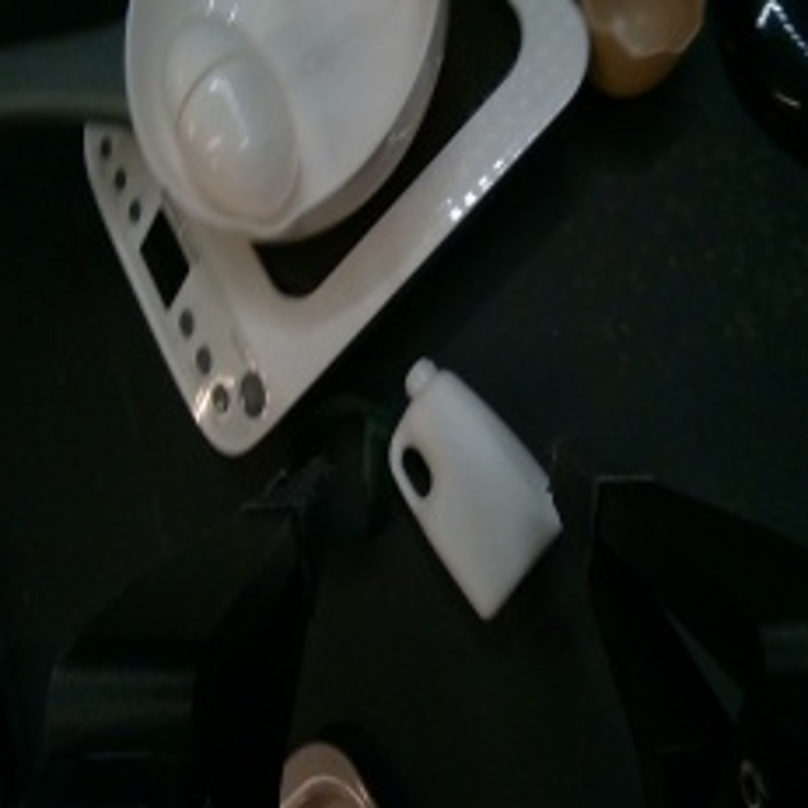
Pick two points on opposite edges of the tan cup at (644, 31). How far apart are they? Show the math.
Real size ≈ 3.8 cm
Edge pixels: (589, 31), (697, 31)
Apparent size = 697 - 589 = 108 px
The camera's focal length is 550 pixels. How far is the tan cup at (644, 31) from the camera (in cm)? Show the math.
Distance = focal length * real size / apparent size = 550 * 3.8 / 108 = 19.4 cm
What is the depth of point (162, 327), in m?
0.234
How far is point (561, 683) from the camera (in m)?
0.199
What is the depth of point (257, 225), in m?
0.186
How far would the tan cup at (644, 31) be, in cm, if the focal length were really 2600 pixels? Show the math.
Distance = focal length * real size / apparent size = 2600 * 3.8 / 108 = 91.5 cm
